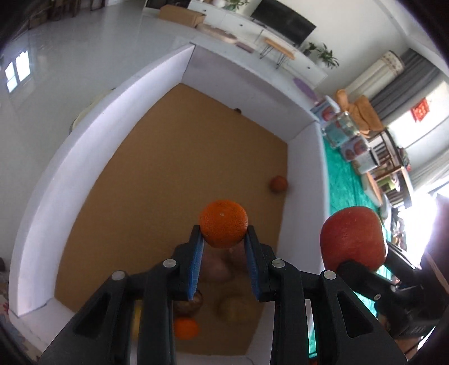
Prompt: Could a parallel gripper set to 50 mm close around the small orange at (x=223, y=221)? (yes/no)
Response: yes

Prompt: How far does the camera sit from the small orange at (x=223, y=221) (mm)? Digits only.
Response: 108

